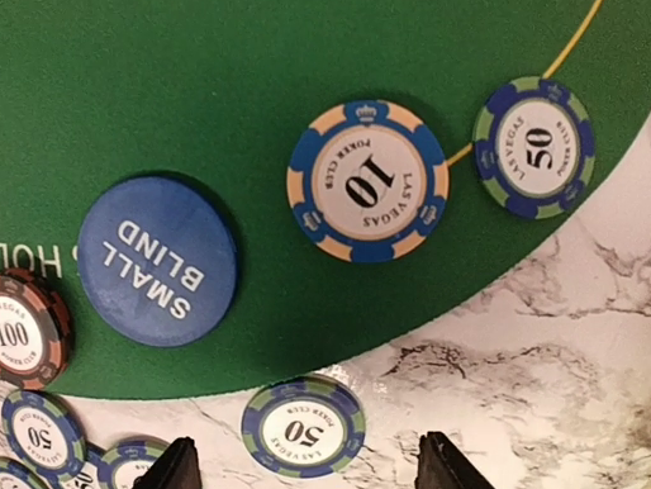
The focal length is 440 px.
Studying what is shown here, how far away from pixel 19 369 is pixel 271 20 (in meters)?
0.131

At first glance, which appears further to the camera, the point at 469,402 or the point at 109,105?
the point at 469,402

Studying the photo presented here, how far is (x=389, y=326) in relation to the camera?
4.85 inches

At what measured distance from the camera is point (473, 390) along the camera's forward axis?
132mm

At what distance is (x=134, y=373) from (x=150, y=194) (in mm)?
57

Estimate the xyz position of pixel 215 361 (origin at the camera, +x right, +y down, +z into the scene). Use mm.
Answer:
(-32, 35, 124)

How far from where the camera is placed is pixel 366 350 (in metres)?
0.125

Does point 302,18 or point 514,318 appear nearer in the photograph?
point 302,18

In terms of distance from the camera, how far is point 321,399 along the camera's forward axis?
0.423 feet

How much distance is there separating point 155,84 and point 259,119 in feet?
0.101

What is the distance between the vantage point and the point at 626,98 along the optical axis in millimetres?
111

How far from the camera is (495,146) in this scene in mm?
110

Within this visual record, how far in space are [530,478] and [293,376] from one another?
10.7cm

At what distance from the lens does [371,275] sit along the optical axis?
0.392 ft

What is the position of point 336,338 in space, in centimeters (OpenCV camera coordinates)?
(0.3, 2.7, 12.3)

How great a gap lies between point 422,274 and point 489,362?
0.040 m

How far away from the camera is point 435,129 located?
0.367 ft

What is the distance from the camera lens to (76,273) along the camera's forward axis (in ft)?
0.384

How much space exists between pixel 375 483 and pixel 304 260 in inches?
3.42

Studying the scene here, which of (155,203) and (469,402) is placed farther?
(469,402)

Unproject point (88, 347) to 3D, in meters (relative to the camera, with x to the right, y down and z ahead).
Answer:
(-0.075, 0.033, 0.122)
